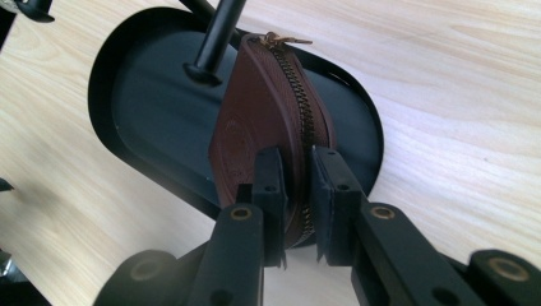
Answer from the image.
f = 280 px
- the black oval tray seen at [134, 109] range from camera: 30cm
- more remote of the brown zippered leather pouch seen at [268, 120] and pixel [468, 131]: pixel [468, 131]
- pixel [424, 64] distance to camera: 21cm
